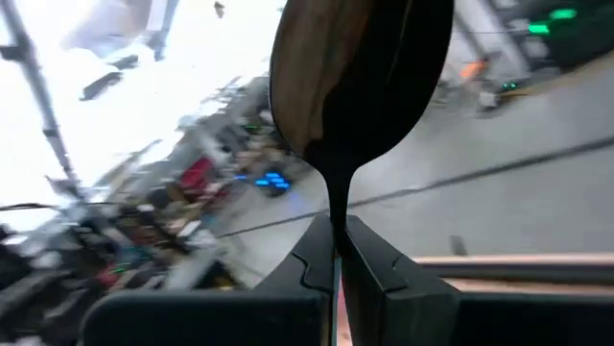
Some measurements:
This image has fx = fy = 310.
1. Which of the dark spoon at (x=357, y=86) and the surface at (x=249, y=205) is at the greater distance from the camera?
It would be the surface at (x=249, y=205).
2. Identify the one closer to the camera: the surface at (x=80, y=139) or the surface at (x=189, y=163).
The surface at (x=80, y=139).
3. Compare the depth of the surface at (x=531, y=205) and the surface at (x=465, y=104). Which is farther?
The farther one is the surface at (x=465, y=104).
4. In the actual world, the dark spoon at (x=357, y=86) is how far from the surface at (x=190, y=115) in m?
3.94 meters
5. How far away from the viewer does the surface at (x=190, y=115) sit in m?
The surface at (x=190, y=115) sits about 3.71 meters away.
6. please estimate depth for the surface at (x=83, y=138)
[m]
It's about 3.25 meters away.
